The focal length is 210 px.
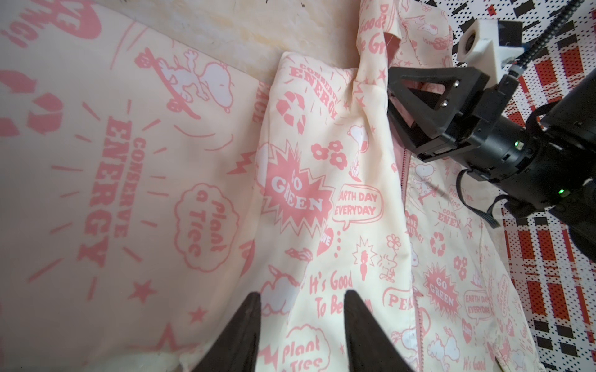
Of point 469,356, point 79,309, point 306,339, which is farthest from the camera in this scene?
point 469,356

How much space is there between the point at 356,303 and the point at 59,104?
0.522 ft

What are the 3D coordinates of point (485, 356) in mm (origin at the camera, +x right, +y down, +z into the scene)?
(249, 219, 282)

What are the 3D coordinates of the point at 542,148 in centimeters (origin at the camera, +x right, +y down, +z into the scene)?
(23.2, -3.2, 20.0)

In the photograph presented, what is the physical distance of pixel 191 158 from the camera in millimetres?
127

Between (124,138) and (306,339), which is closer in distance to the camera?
(124,138)

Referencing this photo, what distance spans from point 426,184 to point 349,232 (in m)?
0.182

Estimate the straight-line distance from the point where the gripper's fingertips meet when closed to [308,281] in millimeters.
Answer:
56

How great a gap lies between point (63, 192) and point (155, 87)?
0.067 meters

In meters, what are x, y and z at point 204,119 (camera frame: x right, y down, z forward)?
(-0.063, -0.039, 0.136)

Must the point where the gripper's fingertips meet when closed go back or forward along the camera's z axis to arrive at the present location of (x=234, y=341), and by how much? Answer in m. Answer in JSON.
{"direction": "back", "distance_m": 0.029}

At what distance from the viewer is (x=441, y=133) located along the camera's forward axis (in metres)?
0.196

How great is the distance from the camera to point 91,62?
0.355ft

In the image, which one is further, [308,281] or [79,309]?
[308,281]

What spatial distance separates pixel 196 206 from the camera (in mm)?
120

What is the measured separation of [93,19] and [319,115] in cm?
14.2

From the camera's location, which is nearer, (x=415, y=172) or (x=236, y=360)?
(x=236, y=360)

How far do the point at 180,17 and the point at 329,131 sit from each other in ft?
0.426

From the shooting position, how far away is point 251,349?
8.1 cm

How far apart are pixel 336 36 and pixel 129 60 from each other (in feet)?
0.684

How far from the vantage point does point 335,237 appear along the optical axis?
0.552 feet

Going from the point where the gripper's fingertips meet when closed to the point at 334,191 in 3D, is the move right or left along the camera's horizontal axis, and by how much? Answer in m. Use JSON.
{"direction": "right", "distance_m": 0.026}

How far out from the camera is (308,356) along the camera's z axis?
140mm

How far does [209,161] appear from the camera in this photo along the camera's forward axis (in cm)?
13.3

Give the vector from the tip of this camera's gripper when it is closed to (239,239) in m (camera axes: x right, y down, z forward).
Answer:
(-0.034, -0.022, 0.020)

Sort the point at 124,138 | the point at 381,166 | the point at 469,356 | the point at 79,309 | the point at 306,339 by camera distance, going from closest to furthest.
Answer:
the point at 79,309 < the point at 124,138 < the point at 306,339 < the point at 381,166 < the point at 469,356

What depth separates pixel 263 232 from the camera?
0.120 m
